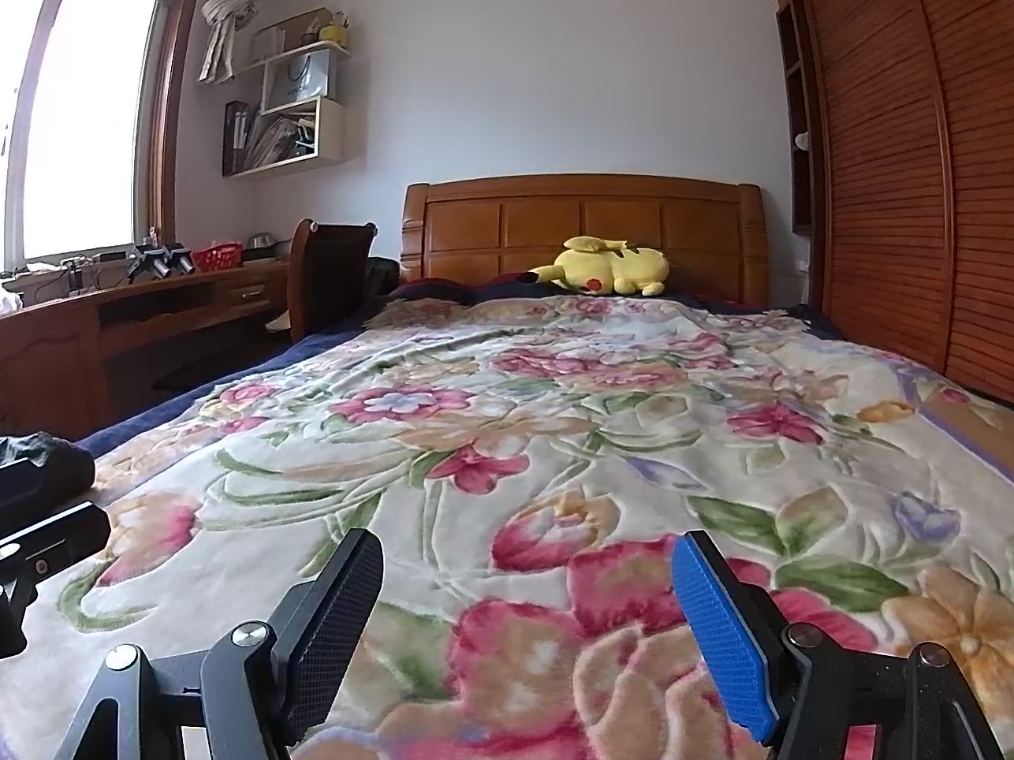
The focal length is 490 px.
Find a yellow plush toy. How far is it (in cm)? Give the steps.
Location: (590, 266)
Edges: (556, 260), (666, 276)
Size in pixels = √((666 − 556)² + (276 − 260)²) = 111 px
Actual size ≈ 36.3 cm
Depth = focal length × actual size / size in pixels = 490 × 36.3 / 111 = 160.2 cm
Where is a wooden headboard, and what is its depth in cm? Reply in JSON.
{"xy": [475, 230], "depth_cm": 177.3}
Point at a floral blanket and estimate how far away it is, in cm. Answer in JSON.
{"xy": [528, 728], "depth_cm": 11.1}
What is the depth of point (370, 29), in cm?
166.5
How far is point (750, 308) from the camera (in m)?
1.49
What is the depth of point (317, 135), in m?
1.69
